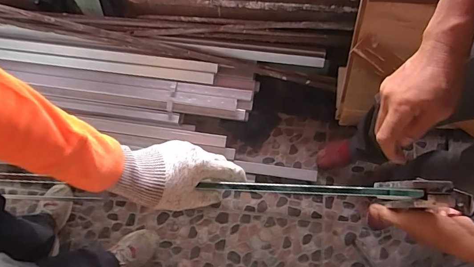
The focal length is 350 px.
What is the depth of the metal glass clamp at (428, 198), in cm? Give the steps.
Edges: (374, 188), (473, 198)
Real span ≈ 12.7 cm
Apparent span = sqrt((473 - 374)^2 + (198 - 188)^2) = 100 px
Distance from the camera = focal length * real span / apparent span = 350 * 12.7 / 100 = 44.5 cm
